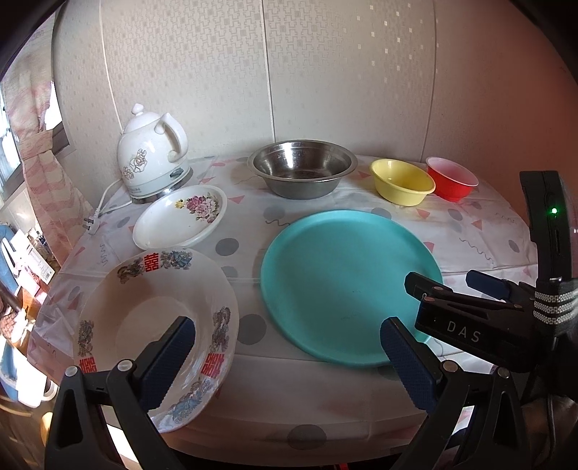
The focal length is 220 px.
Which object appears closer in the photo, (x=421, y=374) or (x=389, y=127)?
(x=421, y=374)

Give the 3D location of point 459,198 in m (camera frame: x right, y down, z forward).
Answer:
(0.320, -0.102, 0.314)

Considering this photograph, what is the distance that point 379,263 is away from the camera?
0.241 metres

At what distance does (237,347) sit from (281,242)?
13.0 cm

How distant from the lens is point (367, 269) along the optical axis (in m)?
0.236

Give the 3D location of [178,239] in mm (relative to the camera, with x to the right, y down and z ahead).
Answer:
(-154, -19, 286)

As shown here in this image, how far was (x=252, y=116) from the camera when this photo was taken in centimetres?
42.2

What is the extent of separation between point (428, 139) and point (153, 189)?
660 mm

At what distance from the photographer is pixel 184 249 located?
8.84 inches

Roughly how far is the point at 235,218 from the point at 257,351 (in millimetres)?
194

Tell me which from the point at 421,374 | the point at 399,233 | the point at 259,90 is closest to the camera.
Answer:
the point at 421,374

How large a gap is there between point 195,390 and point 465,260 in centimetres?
34.2

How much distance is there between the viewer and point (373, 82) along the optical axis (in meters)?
0.355

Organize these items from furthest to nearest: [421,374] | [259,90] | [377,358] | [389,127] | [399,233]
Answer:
[389,127] → [259,90] → [399,233] → [377,358] → [421,374]

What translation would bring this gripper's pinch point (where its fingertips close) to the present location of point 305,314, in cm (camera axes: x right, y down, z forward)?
(1.7, 2.3, 7.3)

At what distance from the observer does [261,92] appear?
38.1cm

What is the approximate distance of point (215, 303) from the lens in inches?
7.35

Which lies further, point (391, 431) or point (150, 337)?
point (150, 337)

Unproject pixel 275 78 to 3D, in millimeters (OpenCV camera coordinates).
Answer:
(-26, -364, 359)

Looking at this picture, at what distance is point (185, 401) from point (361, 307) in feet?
0.580

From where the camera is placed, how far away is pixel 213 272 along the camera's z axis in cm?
20.3

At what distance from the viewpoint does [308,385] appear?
0.156m

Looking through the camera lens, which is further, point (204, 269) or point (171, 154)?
point (171, 154)

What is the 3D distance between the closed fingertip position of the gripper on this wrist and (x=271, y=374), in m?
0.075

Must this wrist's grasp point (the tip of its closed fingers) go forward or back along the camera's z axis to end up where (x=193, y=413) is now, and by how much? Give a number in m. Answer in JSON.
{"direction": "back", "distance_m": 0.019}

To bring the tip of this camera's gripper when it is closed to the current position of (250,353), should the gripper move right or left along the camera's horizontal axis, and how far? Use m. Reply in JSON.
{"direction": "left", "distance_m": 0.032}

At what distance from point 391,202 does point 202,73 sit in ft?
1.517
